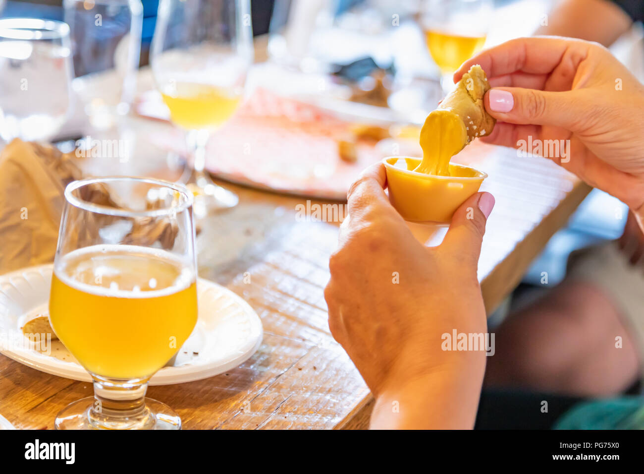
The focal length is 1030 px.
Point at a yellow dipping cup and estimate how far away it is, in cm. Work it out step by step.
Pixel: (429, 190)
Edge pixels: (388, 187), (475, 192)
Apparent size = √((475 - 388)² + (192 - 187)²) = 87 px
Physical size ≈ 5.4 cm
Depth = focal length × physical size / apparent size = 1030 × 5.4 / 87 = 63.9 cm
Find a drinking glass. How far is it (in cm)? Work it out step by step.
Pixel: (124, 295)
Edge pixels: (116, 428), (130, 178)
Apparent size = √((130 - 116)² + (428 - 178)²) = 250 px
Physical size ≈ 12.9 cm
Depth = focal length × physical size / apparent size = 1030 × 12.9 / 250 = 53.1 cm
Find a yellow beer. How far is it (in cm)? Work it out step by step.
Pixel: (122, 308)
Edge pixels: (50, 299), (195, 317)
Apparent size = √((195 - 50)² + (317 - 299)²) = 146 px
Physical size ≈ 7.5 cm
Depth = focal length × physical size / apparent size = 1030 × 7.5 / 146 = 52.9 cm
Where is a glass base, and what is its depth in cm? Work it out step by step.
Pixel: (113, 421)
Edge pixels: (56, 417), (180, 418)
Apparent size = √((180 - 56)² + (418 - 417)²) = 124 px
Physical size ≈ 6.6 cm
Depth = focal length × physical size / apparent size = 1030 × 6.6 / 124 = 54.8 cm
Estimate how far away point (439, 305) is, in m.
0.596
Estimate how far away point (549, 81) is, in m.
0.853
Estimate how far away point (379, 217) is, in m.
0.601
